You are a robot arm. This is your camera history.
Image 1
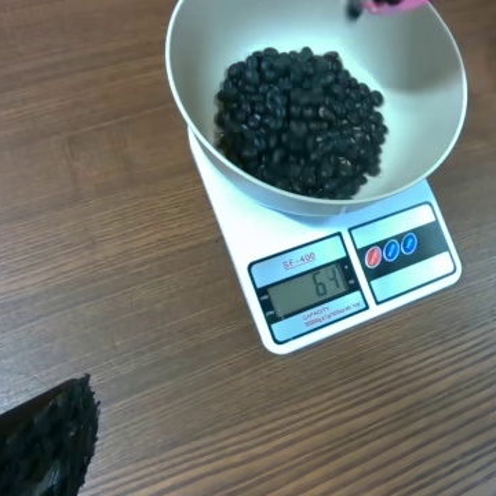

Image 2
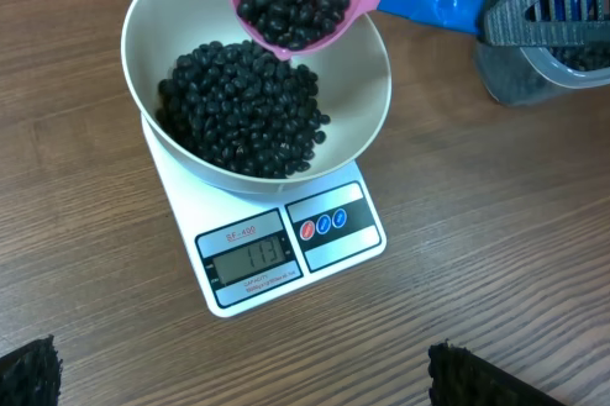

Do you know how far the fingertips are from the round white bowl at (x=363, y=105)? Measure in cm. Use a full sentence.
The distance from the fingertips to the round white bowl at (x=363, y=105) is 22.5 centimetres.
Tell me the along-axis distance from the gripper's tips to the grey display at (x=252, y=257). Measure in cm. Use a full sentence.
Measured along the approach axis, the fingertips are short of the grey display at (x=252, y=257) by 18.2 centimetres.
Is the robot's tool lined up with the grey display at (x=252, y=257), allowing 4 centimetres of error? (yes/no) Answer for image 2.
No.
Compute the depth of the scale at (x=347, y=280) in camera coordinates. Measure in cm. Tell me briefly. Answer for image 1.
The camera depth at the scale at (x=347, y=280) is 29.9 centimetres.
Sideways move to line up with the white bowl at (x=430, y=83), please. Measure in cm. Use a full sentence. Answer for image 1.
Taken left-right from the claw, the white bowl at (x=430, y=83) is located 7.4 centimetres right.
